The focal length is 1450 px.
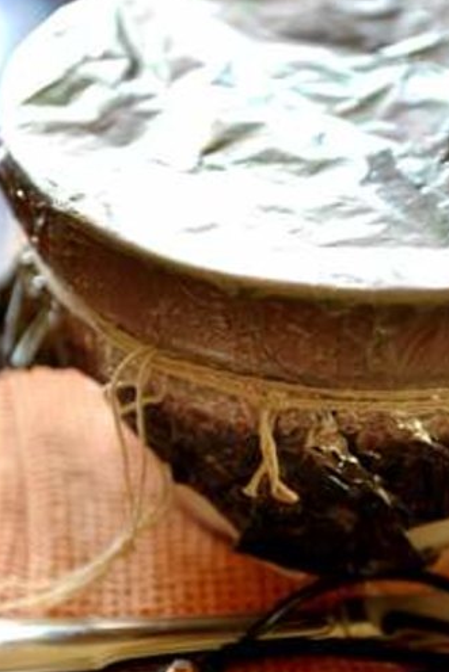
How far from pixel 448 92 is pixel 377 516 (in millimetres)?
149

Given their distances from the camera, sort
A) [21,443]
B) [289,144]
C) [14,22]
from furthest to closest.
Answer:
[14,22]
[21,443]
[289,144]

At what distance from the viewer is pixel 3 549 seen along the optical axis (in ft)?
1.67

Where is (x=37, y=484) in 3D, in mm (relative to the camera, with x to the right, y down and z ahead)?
(-70, 55, 537)

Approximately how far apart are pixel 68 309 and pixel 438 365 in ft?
0.44

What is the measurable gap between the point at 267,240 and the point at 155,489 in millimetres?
151

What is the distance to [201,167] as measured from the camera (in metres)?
0.45

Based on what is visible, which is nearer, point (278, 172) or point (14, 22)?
point (278, 172)

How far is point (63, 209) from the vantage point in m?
0.43

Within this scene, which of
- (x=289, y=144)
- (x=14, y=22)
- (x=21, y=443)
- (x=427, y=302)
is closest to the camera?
(x=427, y=302)

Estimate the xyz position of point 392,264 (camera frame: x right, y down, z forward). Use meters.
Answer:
(0.05, -0.02, 0.40)

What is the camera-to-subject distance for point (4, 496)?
21.0 inches

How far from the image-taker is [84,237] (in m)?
0.42

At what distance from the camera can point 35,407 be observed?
22.7 inches

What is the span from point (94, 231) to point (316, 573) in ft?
0.45

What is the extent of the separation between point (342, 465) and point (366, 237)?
2.7 inches

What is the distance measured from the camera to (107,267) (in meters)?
0.42

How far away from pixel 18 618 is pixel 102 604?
1.2 inches

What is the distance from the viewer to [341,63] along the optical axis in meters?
0.51

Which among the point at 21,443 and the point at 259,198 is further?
the point at 21,443

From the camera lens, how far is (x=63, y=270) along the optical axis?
0.44 metres

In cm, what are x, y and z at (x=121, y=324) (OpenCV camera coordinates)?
(-3, 0, 43)

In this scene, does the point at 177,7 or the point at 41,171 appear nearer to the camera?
the point at 41,171
